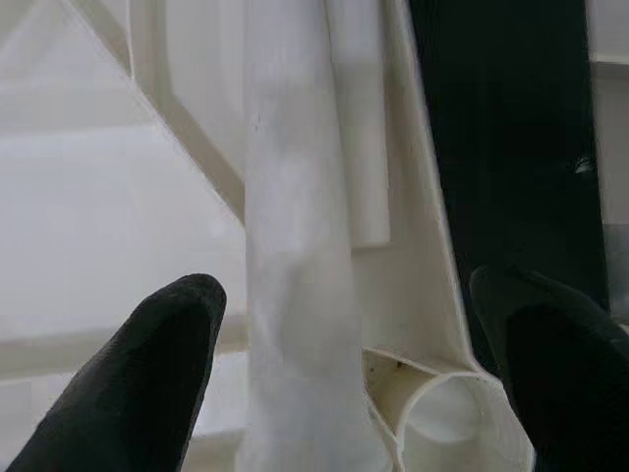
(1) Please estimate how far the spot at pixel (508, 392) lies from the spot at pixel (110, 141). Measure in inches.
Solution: 6.7 inches
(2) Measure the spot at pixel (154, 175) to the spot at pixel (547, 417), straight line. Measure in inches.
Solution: 6.2 inches
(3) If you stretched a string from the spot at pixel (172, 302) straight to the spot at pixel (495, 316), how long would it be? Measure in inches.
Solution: 2.7 inches
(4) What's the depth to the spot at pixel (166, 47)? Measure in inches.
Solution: 6.8 inches
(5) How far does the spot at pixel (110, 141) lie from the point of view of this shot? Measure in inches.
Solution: 6.6 inches
